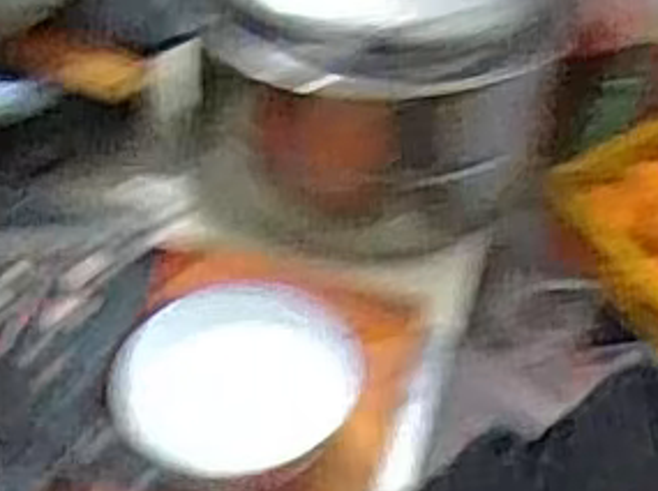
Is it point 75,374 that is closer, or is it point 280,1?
point 75,374

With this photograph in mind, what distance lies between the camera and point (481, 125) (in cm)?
85.1

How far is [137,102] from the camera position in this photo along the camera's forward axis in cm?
93.2

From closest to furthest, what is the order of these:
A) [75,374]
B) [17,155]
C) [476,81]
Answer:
[75,374]
[476,81]
[17,155]

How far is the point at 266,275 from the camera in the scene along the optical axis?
86.5 cm

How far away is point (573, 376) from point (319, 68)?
77.6 centimetres

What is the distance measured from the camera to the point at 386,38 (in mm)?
823

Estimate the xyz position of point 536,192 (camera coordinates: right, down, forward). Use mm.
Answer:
(265, -68, 1669)

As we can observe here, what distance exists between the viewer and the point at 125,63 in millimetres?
914

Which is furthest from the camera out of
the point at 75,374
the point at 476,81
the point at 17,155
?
the point at 17,155

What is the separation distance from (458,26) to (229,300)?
0.23m

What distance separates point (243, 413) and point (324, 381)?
0.06 meters

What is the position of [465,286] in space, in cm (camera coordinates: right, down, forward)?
(9.4, 2.8, 90.4)

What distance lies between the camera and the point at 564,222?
65.29 inches

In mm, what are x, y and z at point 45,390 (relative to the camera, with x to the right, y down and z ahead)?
(-154, 78, 719)

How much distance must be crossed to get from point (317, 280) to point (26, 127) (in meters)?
0.25

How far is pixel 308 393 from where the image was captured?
30.81 inches

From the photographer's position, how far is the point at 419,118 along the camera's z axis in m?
0.83

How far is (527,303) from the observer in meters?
1.62

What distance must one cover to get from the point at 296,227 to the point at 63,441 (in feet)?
1.03

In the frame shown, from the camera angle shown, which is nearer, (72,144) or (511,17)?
(511,17)

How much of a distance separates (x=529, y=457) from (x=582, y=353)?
3.959 ft
